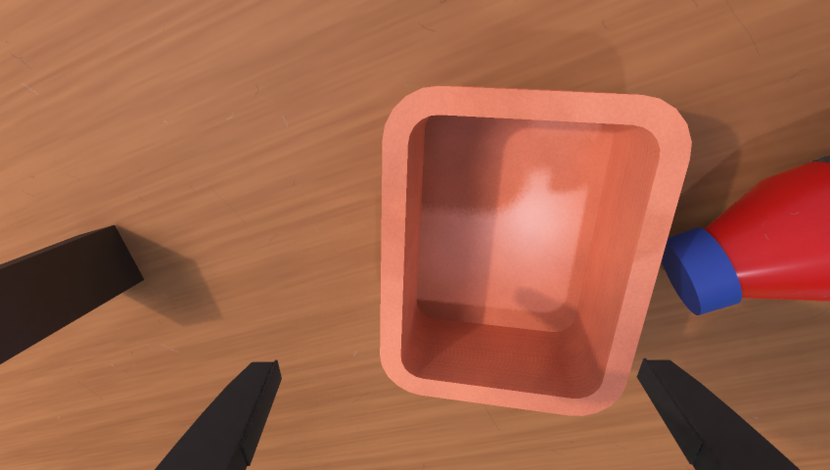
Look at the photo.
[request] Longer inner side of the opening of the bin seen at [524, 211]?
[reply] 9.6 centimetres
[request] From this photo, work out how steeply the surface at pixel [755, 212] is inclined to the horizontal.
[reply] 76 deg
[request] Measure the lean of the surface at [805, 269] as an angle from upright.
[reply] 68 deg
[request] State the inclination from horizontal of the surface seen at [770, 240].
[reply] 44 deg
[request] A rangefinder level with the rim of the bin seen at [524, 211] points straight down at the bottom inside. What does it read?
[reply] 4.2 centimetres
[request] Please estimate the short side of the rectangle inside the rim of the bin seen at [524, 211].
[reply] 7.2 centimetres
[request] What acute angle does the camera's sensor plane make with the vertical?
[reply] 68 deg
